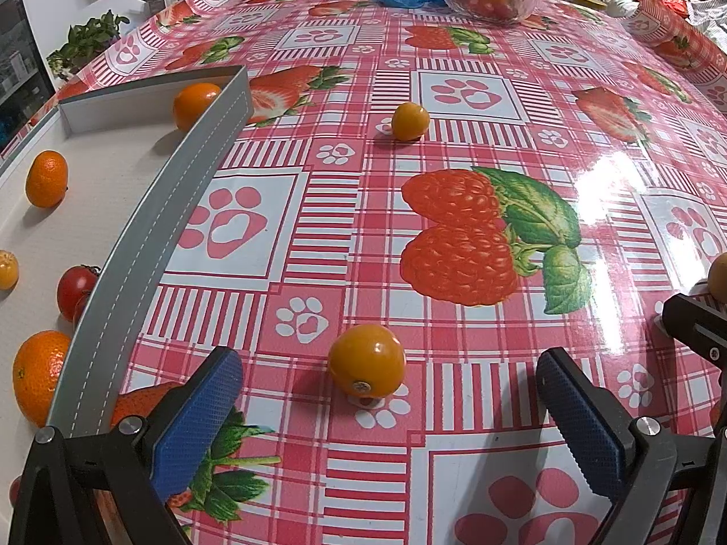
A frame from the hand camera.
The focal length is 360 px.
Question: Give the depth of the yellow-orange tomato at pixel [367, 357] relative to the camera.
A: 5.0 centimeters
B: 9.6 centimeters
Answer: B

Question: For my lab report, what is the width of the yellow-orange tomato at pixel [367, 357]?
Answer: 2.2 centimeters

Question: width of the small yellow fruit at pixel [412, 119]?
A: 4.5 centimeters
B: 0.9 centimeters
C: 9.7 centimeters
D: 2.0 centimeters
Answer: D

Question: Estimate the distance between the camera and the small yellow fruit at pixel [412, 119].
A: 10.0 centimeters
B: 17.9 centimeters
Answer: B

